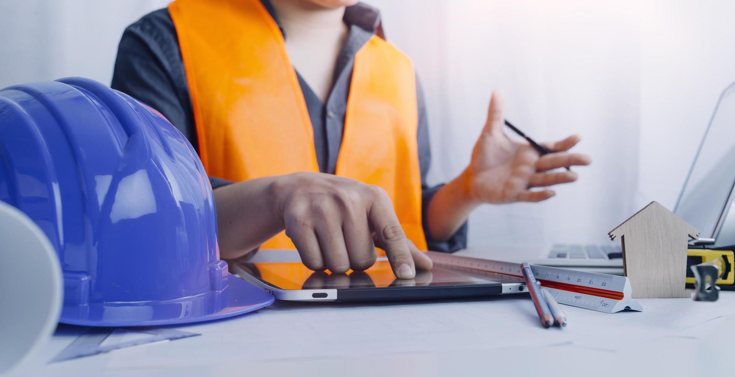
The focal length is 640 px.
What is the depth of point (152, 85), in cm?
83.3
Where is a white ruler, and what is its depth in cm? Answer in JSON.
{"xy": [559, 282], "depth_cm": 50.9}
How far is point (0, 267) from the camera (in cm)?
34.5
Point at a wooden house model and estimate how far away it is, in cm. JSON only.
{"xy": [655, 251], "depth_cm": 51.7}
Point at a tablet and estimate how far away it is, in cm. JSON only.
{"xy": [371, 283], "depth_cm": 50.0}
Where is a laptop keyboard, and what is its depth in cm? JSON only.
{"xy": [586, 251], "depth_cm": 81.2}
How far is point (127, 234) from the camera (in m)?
0.425
